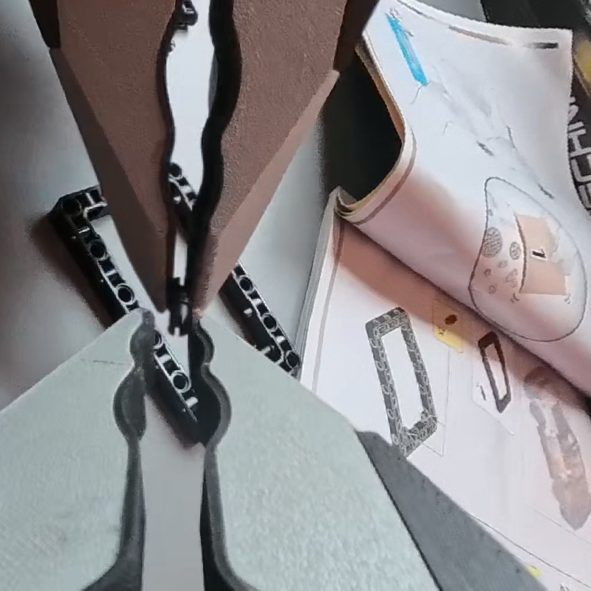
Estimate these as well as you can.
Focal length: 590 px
far object the spot at pixel x=322, y=512 vs the spot at pixel x=451, y=199:
The spot at pixel x=451, y=199
the spot at pixel x=505, y=51 rearward offset from the spot at pixel x=190, y=15:
7.2 inches
3D distance between the spot at pixel x=242, y=138 and the spot at pixel x=505, y=51:
14.3 inches
the spot at pixel x=204, y=282 z-depth:
5.7 inches
the spot at pixel x=242, y=138 distance from lens:
5.4 inches
estimated depth of the spot at pixel x=357, y=3:
5.3 inches
